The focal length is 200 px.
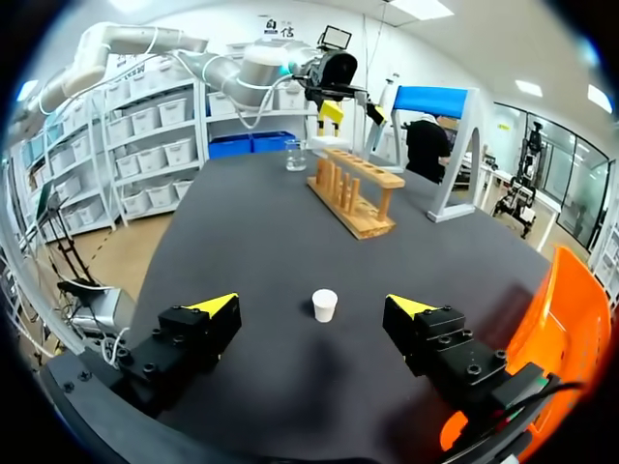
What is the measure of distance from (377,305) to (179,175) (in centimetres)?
245.9

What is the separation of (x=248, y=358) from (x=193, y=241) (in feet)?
0.669

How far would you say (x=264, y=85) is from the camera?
0.395 meters

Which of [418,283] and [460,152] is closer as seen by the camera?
[418,283]

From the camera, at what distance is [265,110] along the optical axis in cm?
163.1

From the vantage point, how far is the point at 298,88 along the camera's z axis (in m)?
1.593

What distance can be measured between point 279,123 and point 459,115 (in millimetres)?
2334

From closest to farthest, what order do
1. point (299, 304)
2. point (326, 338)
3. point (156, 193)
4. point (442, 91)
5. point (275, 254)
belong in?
1. point (326, 338)
2. point (299, 304)
3. point (275, 254)
4. point (442, 91)
5. point (156, 193)

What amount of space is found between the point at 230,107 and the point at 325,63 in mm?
1709

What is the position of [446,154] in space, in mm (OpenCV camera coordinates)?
(1148, -618, 1414)

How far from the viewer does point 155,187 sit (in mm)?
1753

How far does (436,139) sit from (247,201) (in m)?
1.684

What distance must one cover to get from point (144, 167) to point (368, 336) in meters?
2.307

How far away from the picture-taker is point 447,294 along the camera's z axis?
0.623 ft

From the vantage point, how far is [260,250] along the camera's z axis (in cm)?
26.1

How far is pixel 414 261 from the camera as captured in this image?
0.243 m

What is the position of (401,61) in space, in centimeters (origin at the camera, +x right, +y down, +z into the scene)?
(136.5, -253.9, 215.9)

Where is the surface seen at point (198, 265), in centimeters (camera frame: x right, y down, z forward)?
(-14.7, 5.1, 22.8)

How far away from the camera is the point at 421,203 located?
1.319 feet

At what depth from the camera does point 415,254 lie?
0.837ft

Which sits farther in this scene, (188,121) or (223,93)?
(188,121)

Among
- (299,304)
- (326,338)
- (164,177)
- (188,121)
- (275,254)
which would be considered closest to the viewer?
(326,338)

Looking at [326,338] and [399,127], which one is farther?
[399,127]
